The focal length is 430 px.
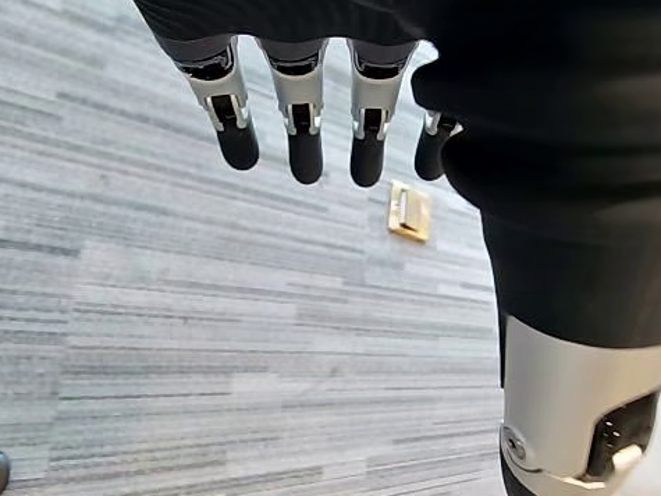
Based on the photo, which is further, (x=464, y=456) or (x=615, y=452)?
(x=464, y=456)

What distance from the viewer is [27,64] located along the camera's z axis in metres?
0.565

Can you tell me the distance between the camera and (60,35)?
592 millimetres

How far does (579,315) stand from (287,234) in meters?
0.681

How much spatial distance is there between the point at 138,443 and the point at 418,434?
0.511 m

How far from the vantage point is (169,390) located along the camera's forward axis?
22.92 inches

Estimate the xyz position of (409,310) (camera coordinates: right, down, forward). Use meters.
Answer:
(0.160, 0.125, 0.861)

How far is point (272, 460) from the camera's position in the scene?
25.60 inches

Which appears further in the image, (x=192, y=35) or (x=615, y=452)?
(x=192, y=35)

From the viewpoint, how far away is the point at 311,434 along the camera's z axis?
2.280ft

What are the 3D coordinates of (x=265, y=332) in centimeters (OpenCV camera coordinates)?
(-10.2, 13.3, 67.5)

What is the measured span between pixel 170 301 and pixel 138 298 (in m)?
0.041

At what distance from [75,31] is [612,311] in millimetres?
733

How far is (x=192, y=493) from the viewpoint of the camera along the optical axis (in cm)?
57.9

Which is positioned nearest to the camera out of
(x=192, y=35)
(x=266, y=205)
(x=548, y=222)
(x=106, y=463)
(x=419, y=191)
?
(x=548, y=222)

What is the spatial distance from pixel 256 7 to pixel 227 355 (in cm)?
60.4

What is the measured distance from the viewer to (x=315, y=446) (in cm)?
69.7

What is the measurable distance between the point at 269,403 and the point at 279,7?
0.651 meters

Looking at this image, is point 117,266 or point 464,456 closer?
point 117,266

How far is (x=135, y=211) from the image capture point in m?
0.598

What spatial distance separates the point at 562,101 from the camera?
0.047 metres

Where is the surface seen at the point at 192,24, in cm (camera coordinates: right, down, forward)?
(-2.8, -4.6, 9.1)

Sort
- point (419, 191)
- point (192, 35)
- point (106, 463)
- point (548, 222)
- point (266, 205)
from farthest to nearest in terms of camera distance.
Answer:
point (419, 191) > point (266, 205) > point (106, 463) > point (192, 35) > point (548, 222)
